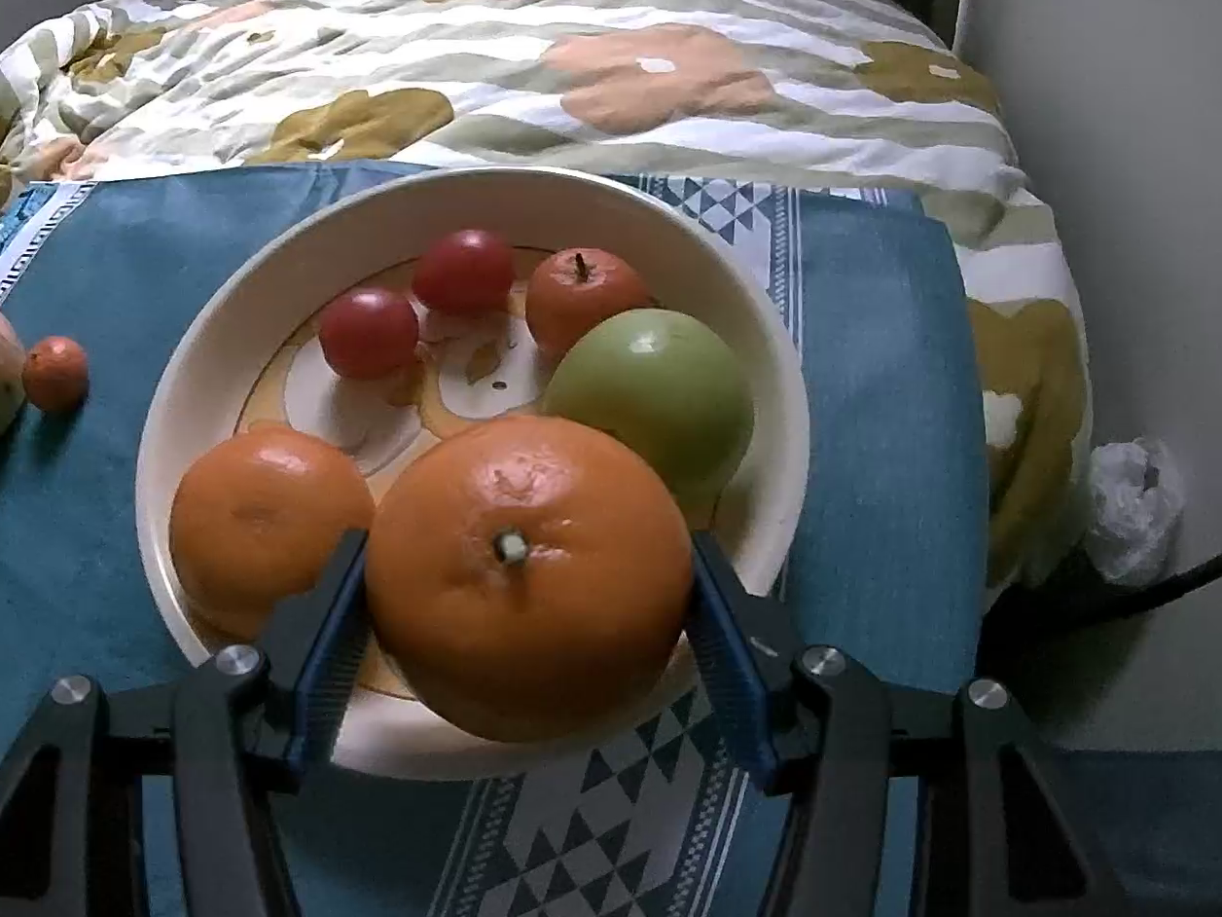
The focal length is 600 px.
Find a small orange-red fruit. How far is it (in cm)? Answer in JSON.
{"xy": [588, 296], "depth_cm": 17.6}
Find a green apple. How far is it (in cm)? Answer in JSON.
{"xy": [656, 388], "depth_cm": 13.3}
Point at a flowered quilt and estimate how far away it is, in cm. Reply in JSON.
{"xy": [524, 57], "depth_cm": 68.0}
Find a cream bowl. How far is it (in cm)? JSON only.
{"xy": [777, 349], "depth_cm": 15.6}
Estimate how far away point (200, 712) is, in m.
0.061
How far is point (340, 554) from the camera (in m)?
0.102
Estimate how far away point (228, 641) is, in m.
0.133
